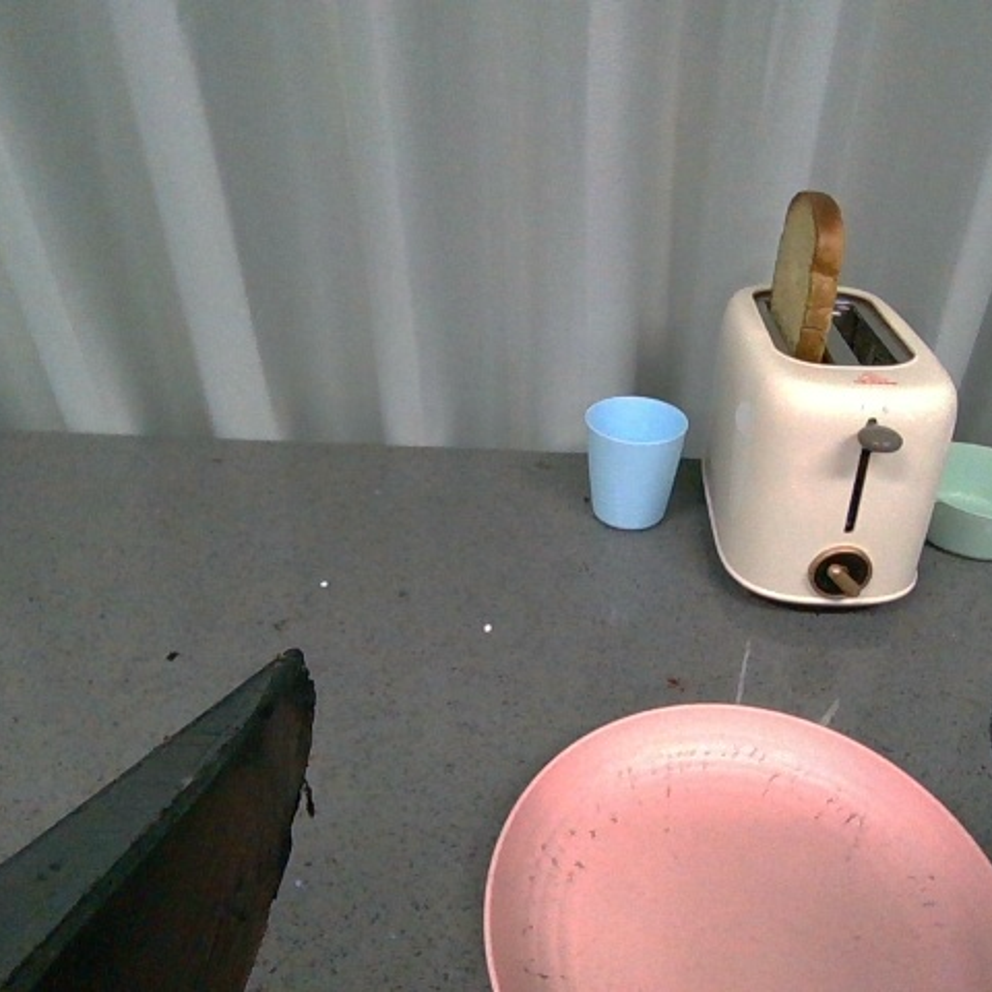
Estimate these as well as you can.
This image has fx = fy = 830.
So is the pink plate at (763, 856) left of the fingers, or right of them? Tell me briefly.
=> Going by the photo, right.
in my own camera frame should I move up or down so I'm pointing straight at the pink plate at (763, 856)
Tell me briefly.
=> That's a move down.
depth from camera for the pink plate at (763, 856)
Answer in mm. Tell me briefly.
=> Maybe 401 mm.
